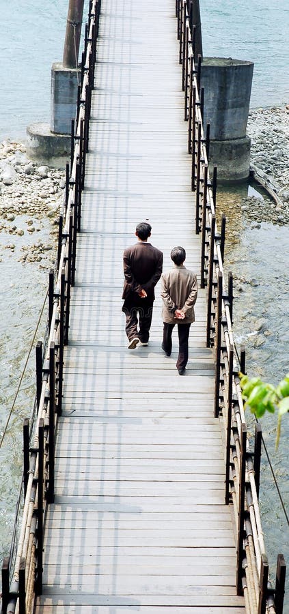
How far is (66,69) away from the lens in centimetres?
3855

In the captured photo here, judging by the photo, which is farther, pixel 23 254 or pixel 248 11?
pixel 248 11

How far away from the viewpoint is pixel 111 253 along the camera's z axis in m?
17.4

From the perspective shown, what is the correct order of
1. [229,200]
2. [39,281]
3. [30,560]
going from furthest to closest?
[229,200]
[39,281]
[30,560]

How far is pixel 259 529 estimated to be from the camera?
9.73 meters

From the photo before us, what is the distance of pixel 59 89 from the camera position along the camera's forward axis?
38.7 meters

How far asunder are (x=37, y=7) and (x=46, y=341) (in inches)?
1931

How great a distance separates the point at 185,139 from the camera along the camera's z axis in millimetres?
21239

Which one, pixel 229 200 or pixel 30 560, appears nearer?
pixel 30 560

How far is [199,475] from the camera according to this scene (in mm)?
11989

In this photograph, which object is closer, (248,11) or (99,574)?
(99,574)

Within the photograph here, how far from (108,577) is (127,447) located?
2070 mm

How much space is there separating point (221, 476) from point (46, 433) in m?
1.29

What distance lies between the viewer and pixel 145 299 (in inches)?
572

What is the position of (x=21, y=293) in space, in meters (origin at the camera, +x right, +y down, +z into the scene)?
(-2.19, -0.24, 29.79)

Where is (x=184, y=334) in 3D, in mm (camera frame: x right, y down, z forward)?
(333, 229, 13820)

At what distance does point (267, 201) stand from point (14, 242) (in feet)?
26.3

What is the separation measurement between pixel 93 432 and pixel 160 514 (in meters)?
1.48

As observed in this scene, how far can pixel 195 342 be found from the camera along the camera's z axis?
15.0 m

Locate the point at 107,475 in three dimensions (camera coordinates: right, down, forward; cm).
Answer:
(-26, 121, 1196)

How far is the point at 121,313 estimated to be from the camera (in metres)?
15.8

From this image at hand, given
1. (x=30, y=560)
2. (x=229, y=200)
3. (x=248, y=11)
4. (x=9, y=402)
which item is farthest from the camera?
(x=248, y=11)

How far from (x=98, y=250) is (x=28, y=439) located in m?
7.69
